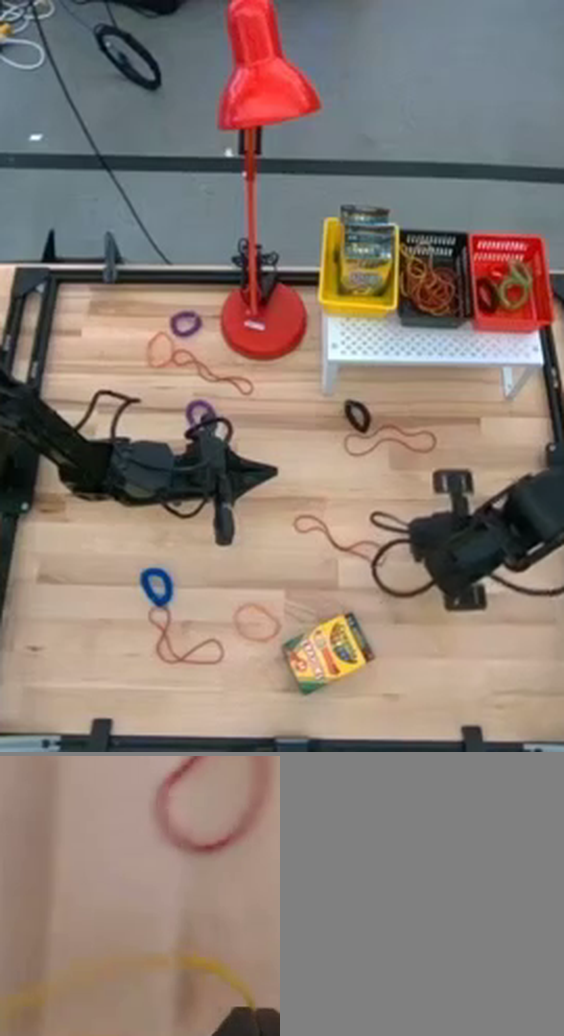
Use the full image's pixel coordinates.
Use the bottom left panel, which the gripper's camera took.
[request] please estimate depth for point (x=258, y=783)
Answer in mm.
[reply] About 167 millimeters.
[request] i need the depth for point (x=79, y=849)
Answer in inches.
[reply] Roughly 6.6 inches.
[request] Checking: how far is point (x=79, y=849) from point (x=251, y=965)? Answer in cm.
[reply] Close to 6.7 centimeters.
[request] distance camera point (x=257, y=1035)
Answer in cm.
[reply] It's about 8.6 centimeters away.
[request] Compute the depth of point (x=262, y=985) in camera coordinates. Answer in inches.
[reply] Somewhere near 6.3 inches.
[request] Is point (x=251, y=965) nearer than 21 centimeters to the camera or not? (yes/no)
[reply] yes
